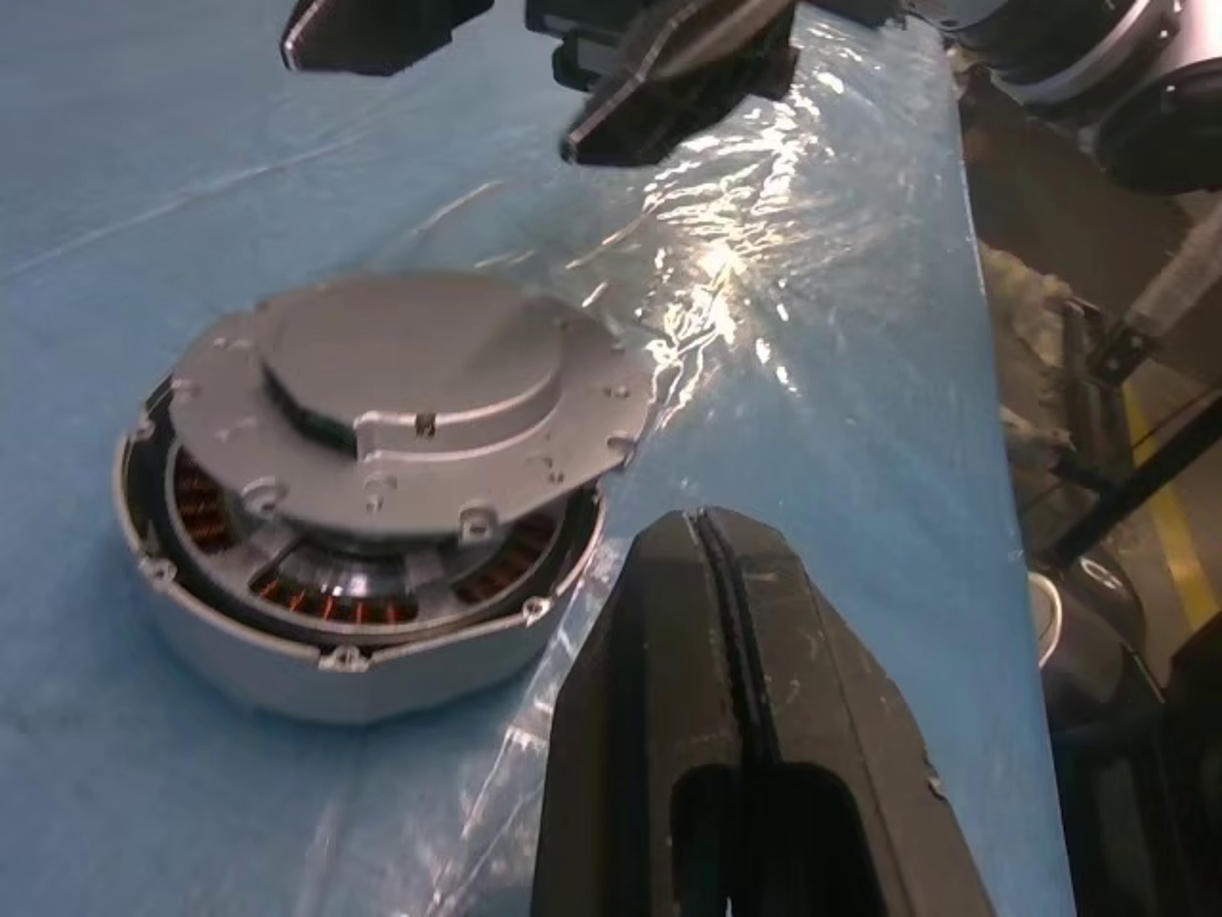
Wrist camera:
Operator: Does the housing surpass 40mm in width? (Y/N)
Robot: Y.
Operator: The housing — depth? Tell me briefly.
Robot: About 120mm from the camera.
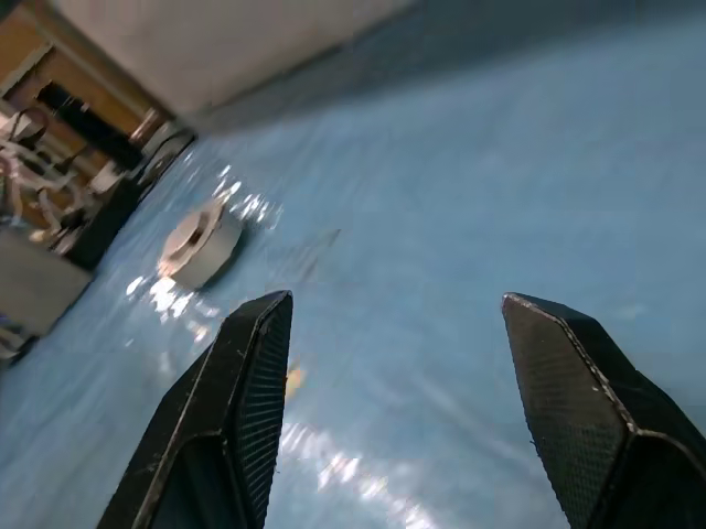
Operator: The housing — depth? Tell me briefly.
Robot: About 393mm from the camera.
